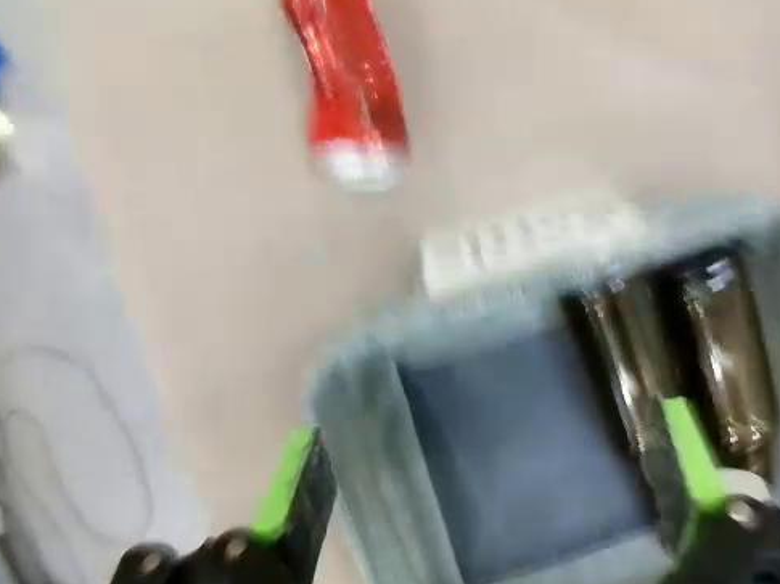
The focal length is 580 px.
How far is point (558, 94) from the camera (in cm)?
33.5
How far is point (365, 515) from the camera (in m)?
0.296
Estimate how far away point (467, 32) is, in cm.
33.9
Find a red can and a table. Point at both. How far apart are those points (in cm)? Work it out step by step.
Red can: at (343, 65), depth ~ 30.7 cm
Table: at (603, 8), depth ~ 32.7 cm
Offset across the image ~ 17.2 cm
Depth offset = 32.7 - 30.7 = 2.0 cm
Straight-line distance = sqrt(offset across the image**2 + depth offset**2) = sqrt(17.2**2 + 2.0**2) = 17.3 cm
